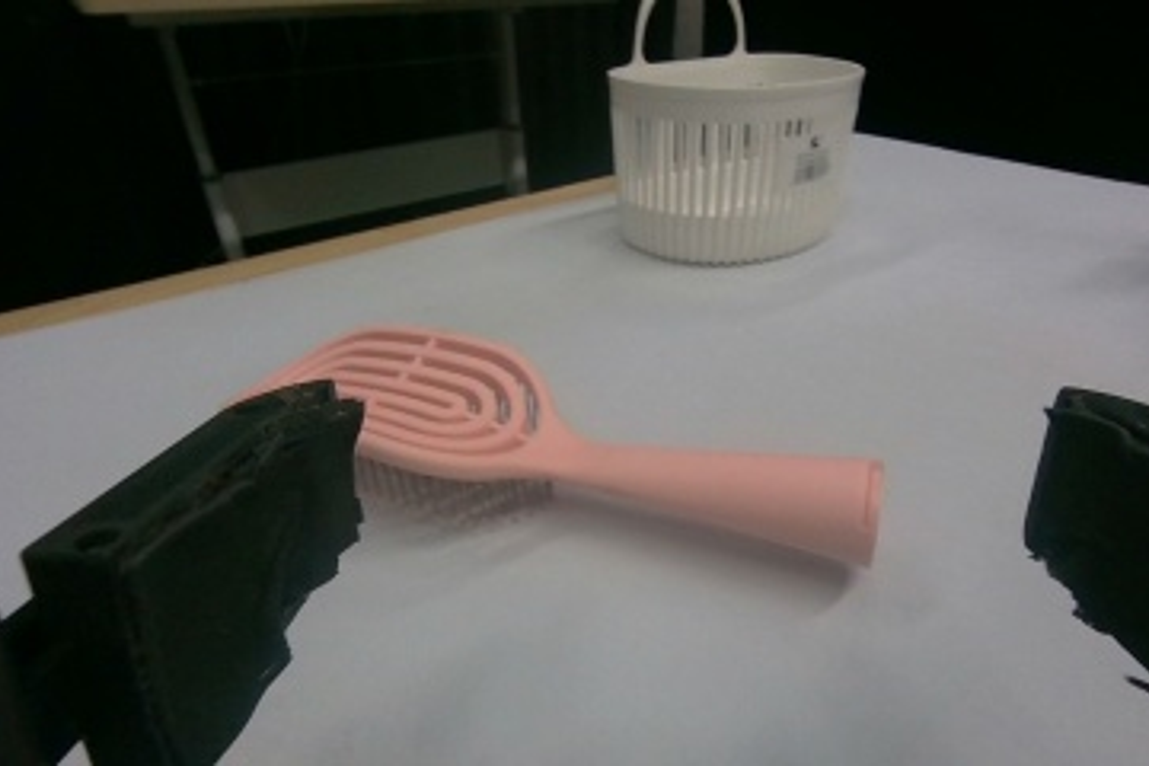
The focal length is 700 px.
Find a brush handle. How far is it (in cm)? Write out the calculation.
Position in the image: (799, 502)
Edges: (574, 483), (876, 513)
Size in pixels = sqrt((876 - 574)^2 + (513 - 483)^2) = 303 px
True size: about 8.9 cm
Distance = focal length * true size / size in pixels = 700 * 8.9 / 303 = 20.6 cm
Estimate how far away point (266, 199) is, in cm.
164.1
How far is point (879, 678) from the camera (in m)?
0.179
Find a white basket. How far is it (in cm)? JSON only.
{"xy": [732, 122], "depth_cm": 36.8}
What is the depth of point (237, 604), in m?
0.067
